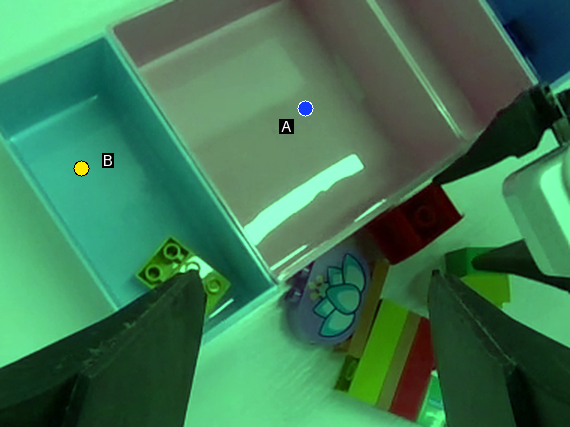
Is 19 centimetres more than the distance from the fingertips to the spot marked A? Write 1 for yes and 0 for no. 0
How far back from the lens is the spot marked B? 35.8 centimetres
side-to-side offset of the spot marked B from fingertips Left by 15.0 centimetres
